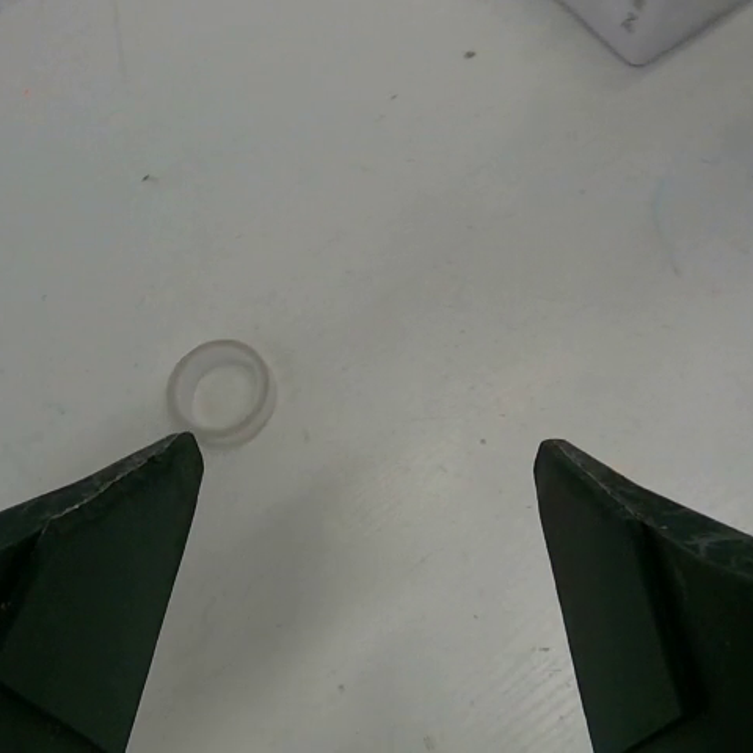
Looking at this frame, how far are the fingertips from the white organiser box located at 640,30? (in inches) About 12.9 inches.
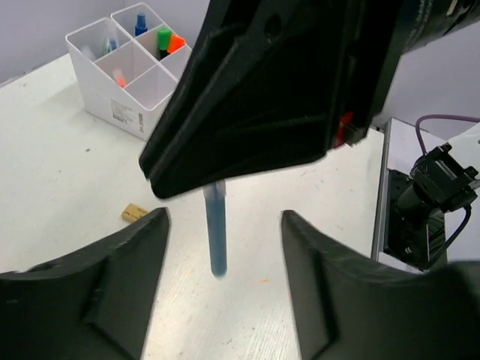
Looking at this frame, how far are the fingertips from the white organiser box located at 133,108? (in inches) About 14.7 inches.
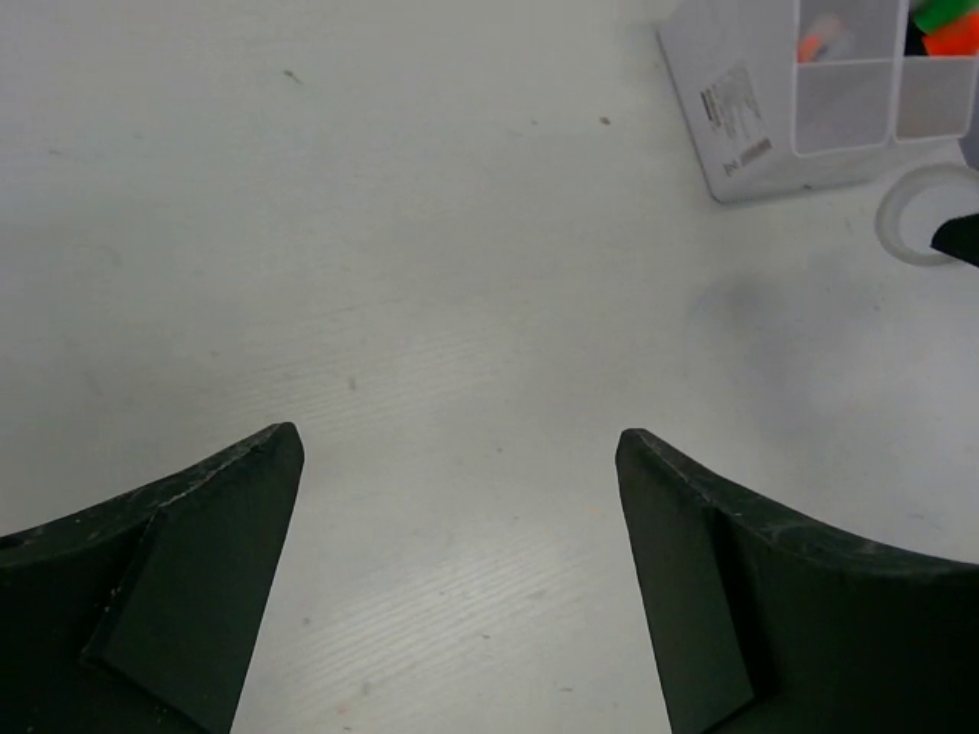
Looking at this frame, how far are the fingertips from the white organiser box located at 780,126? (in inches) About 13.2 inches.
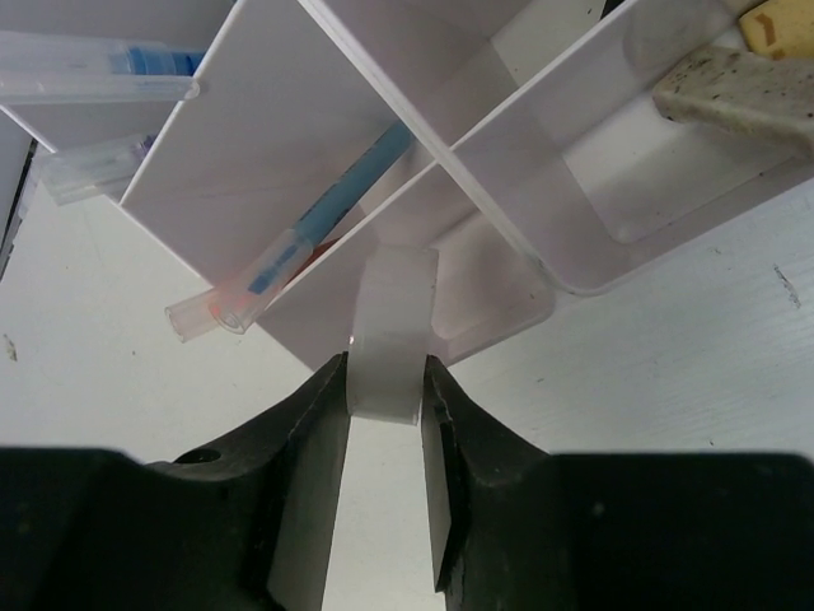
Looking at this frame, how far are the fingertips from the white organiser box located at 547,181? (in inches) About 3.0 inches.
